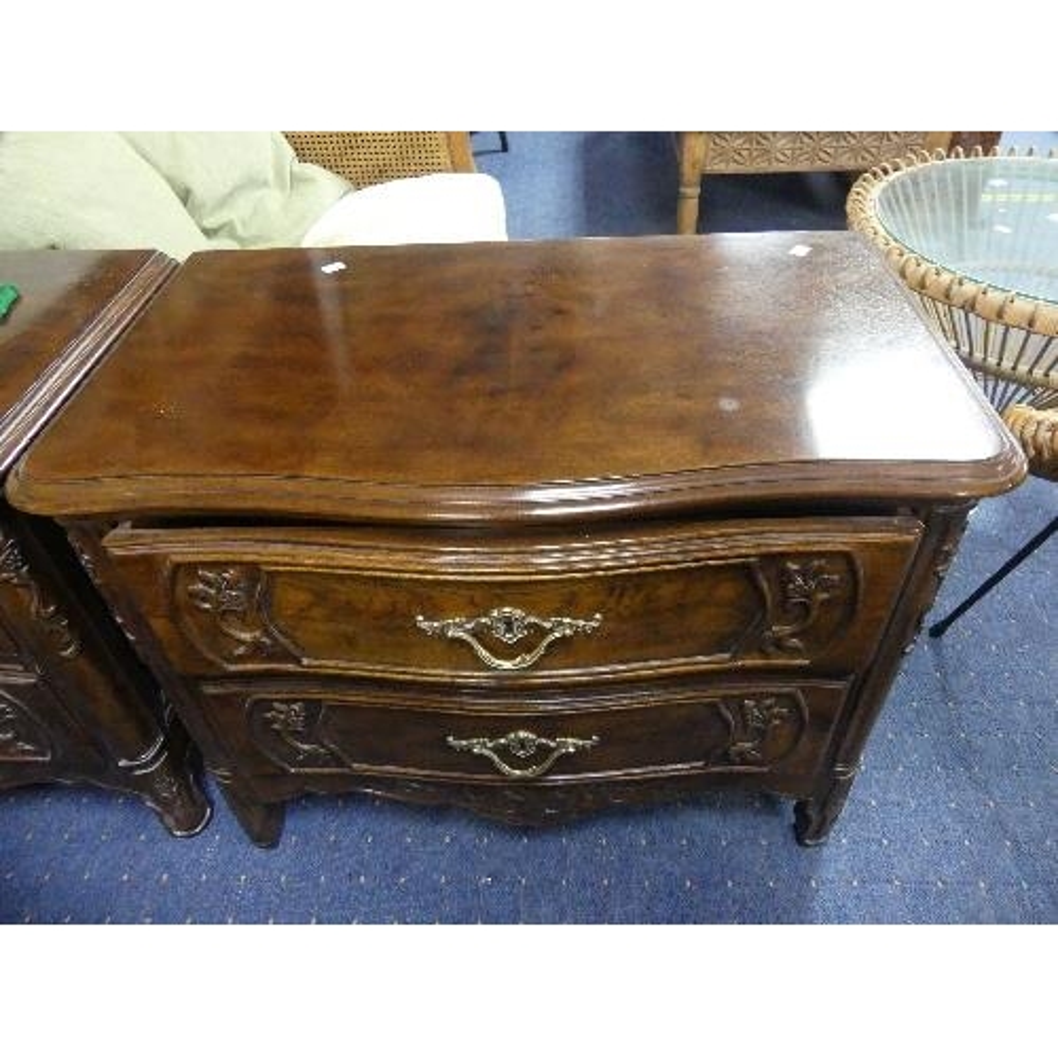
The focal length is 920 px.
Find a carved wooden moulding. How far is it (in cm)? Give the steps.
Pixel: (515, 635)
Edges: (178, 623), (851, 610)
Size in the image = sqrt((851 - 178)**2 + (623 - 610)**2) = 673 px
Physical size ~ 54.5 cm
Distance = focal length * physical size / size in the image = 920 * 54.5 / 673 = 74.5 cm
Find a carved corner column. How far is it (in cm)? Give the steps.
Pixel: (883, 673)
Edges: (803, 843), (968, 504)
Size in the image = sqrt((968 - 803)**2 + (843 - 504)**2) = 377 px
Physical size ~ 33.3 cm
Distance = focal length * physical size / size in the image = 920 * 33.3 / 377 = 81.3 cm
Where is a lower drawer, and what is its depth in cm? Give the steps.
Pixel: (530, 733)
Edges: (219, 733), (828, 733)
Size in the image = 828 - 219 = 609 px
Physical size ~ 57.0 cm
Distance = focal length * physical size / size in the image = 920 * 57.0 / 609 = 86.1 cm
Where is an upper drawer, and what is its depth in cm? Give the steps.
Pixel: (519, 595)
Edges: (138, 602), (894, 595)
Size in the image = sqrt((894 - 138)**2 + (602 - 595)**2) = 756 px
Physical size ~ 59.9 cm
Distance = focal length * physical size / size in the image = 920 * 59.9 / 756 = 72.9 cm
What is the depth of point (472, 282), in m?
0.89
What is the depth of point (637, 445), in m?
0.69
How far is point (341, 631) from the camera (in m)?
0.76
